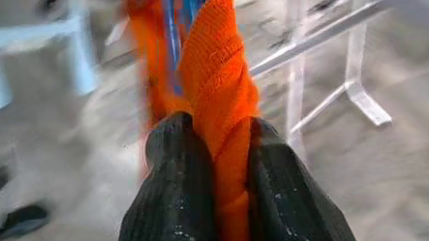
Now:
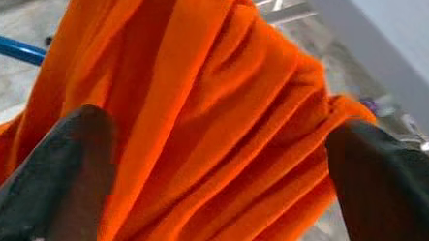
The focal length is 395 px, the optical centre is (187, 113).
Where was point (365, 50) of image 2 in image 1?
out of view
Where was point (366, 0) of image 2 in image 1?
out of view
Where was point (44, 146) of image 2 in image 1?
on the gripper
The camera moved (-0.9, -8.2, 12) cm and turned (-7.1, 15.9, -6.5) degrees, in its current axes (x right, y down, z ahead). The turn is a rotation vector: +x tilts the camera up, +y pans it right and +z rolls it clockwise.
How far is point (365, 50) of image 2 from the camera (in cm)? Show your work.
In image 1: out of view, so can't triangulate
Estimated depth ~ 43.7 cm
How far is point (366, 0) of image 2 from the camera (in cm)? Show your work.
In image 1: out of view, so can't triangulate
Estimated depth ~ 44.7 cm
